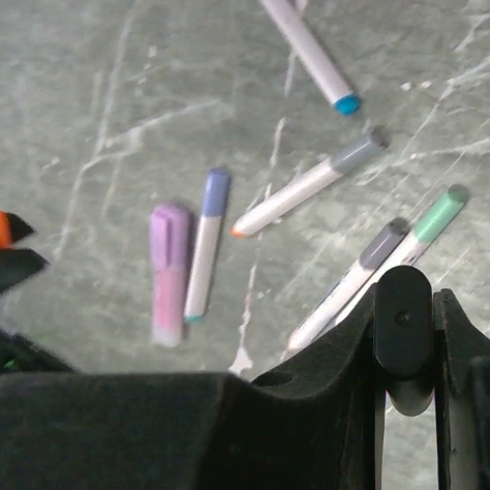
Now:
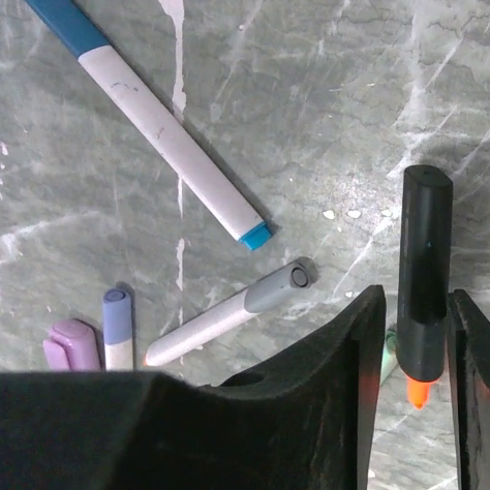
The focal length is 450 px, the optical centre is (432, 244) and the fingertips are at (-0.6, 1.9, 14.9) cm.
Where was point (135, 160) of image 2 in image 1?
[258, 51]
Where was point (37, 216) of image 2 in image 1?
[165, 109]
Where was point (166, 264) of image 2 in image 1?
[265, 142]
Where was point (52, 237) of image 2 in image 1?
[173, 126]
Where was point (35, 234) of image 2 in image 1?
[159, 125]
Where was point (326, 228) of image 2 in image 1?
[402, 99]
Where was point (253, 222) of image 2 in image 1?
[346, 92]
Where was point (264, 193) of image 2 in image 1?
[356, 73]
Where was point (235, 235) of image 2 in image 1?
[331, 98]
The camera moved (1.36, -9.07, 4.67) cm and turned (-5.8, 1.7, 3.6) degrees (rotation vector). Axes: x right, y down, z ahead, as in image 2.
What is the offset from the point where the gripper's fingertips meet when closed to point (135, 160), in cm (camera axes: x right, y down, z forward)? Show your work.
Same point in image 1: (258, 51)
Lens distortion: small
Without the rotation = (258, 51) rotated by (5.8, -1.7, -3.6) degrees = (219, 4)
Shift in y = 4 - 160 = -156 px
Pixels from centre = 4 - 244 = -240 px
Depth = (focal length · move down - pixels from centre · move ahead) / shift = (450 · (-9.07) - (-240) · 4.67) / (-156) = (-4081.5 - (-1120.8)) / (-156) = -2960.7 / (-156) = 19.0 cm
Right of the camera ≈ -12.7 cm
Down from the camera ≈ -3.6 cm
Offset = (right, down, depth) - fingertips = (-12.7, -3.6, 19.0) - (-0.6, 1.9, 14.9) = (-12.1, -5.5, 4.1) cm
If I closed now, would that point be between the fingertips? no
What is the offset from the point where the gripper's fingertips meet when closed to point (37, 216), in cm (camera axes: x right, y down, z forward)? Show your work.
Same point in image 1: (165, 109)
Lens distortion: small
Without the rotation = (165, 109) rotated by (5.8, -1.7, -3.6) degrees = (127, 73)
Shift in y = 73 - 216 = -143 px
Pixels from centre = 73 - 244 = -171 px
Depth = (focal length · move down - pixels from centre · move ahead) / shift = (450 · (-9.07) - (-171) · 4.67) / (-143) = (-4081.5 - (-798.57)) / (-143) = -3282.93 / (-143) = 23.0 cm
Right of the camera ≈ -20.5 cm
Down from the camera ≈ -1.4 cm
Offset = (right, down, depth) - fingertips = (-20.5, -1.4, 23.0) - (-0.6, 1.9, 14.9) = (-19.9, -3.3, 8.1) cm
If I closed now, would that point be between the fingertips? no
